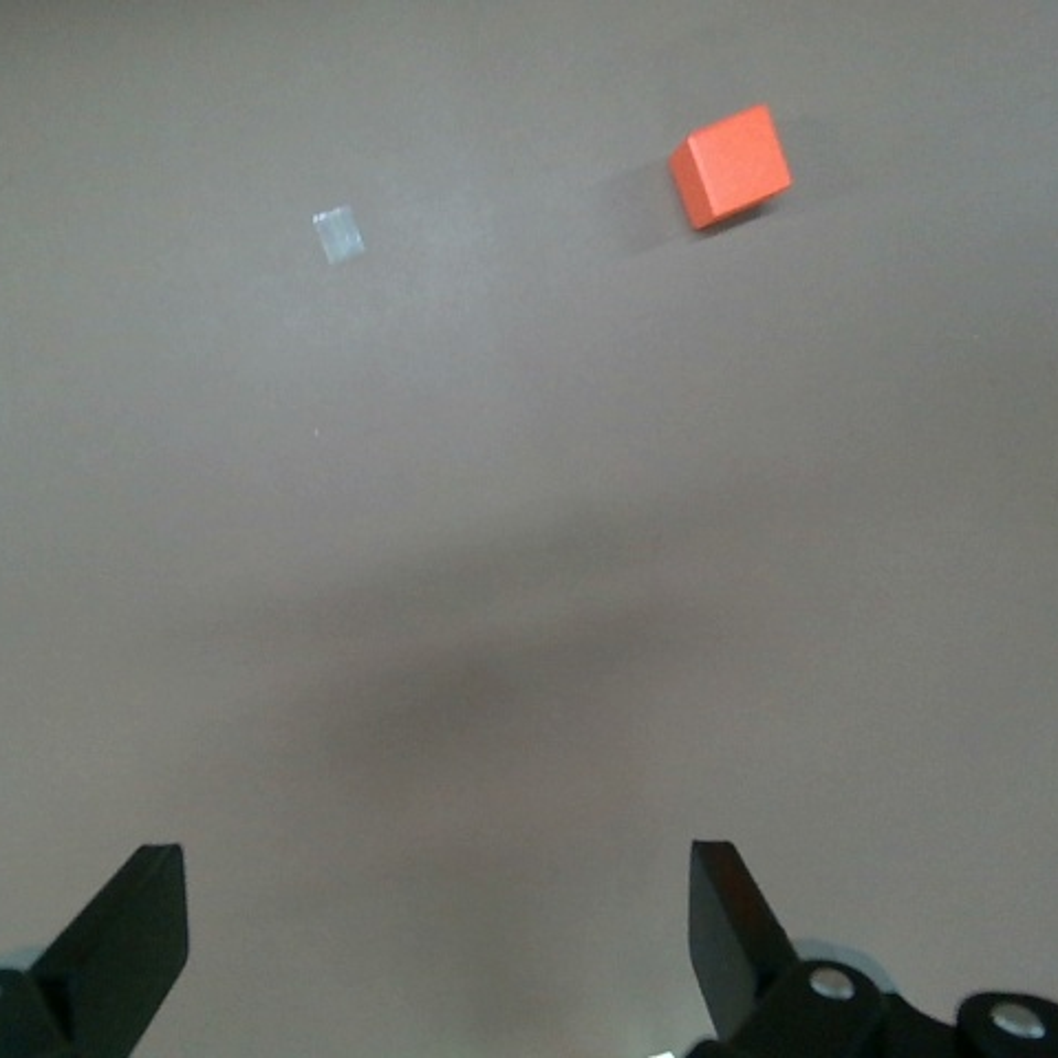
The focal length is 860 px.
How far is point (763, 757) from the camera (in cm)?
61.7
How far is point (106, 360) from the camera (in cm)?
54.6
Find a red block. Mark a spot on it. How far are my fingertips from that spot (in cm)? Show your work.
Where the fingertips would meet: at (440, 861), depth ≈ 16.4 cm
Red block: at (730, 166), depth ≈ 49.9 cm
Forward = object depth - fingertip depth = 49.9 - 16.4 = 33.5 cm
Right of the fingertips ≈ 14.9 cm
Down from the fingertips ≈ -28.1 cm
Distance = √(forward² + right² + down²) = √(33.5² + 14.9² + (-28.1)²) = 46.2 cm
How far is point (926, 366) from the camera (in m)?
0.570
